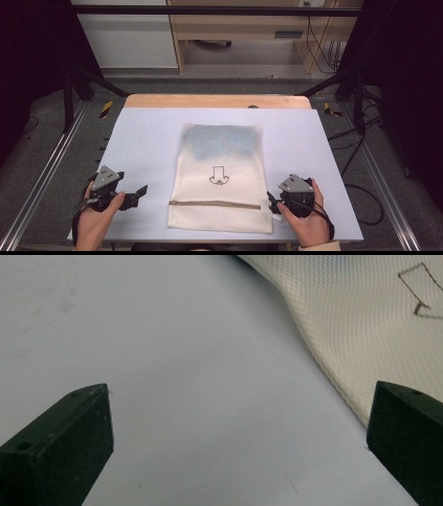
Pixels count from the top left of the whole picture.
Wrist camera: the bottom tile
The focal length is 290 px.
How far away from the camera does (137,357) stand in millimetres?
208

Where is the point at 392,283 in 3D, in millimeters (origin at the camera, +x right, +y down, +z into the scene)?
(147, -83, 255)

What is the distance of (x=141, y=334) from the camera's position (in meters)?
0.221

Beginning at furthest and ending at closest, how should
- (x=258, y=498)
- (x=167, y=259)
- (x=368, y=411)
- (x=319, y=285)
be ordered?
(x=167, y=259)
(x=319, y=285)
(x=368, y=411)
(x=258, y=498)

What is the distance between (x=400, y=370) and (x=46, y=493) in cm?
22.0

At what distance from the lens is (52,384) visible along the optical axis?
191 mm

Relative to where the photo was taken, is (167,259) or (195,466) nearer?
(195,466)

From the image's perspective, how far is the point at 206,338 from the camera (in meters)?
0.221

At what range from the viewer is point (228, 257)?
0.286 m

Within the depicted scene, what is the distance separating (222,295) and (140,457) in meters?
0.153

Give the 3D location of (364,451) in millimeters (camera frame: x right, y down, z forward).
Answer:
(84, 42, 174)

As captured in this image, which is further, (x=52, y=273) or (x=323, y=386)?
(x=52, y=273)

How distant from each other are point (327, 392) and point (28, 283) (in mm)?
270

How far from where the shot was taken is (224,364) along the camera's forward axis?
0.208m

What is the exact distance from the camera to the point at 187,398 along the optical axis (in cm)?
19.0

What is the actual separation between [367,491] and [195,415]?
105 mm

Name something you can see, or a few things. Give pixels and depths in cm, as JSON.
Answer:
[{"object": "bag", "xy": [388, 291], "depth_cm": 25.0}]

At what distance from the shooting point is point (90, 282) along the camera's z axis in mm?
257
